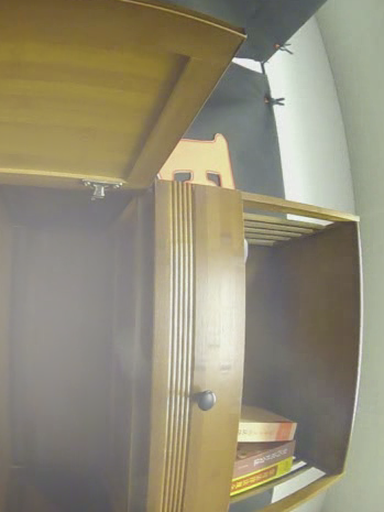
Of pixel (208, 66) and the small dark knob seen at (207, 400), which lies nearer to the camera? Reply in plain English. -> Pixel (208, 66), it seems.
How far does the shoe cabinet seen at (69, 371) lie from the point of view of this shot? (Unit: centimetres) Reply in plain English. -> Somewhere near 67.5 centimetres.
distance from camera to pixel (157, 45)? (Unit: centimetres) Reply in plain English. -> Somewhere near 20.3 centimetres.
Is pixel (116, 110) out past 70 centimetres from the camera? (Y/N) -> N
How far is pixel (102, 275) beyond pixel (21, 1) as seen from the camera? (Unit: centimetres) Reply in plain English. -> Depth difference is 56.5 centimetres.
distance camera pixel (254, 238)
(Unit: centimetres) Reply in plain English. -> 90.6 centimetres, roughly.
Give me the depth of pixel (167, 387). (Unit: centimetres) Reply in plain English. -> About 41.9 centimetres from the camera.
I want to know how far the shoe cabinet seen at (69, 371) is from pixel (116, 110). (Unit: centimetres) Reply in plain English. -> Best guess: 58.9 centimetres.
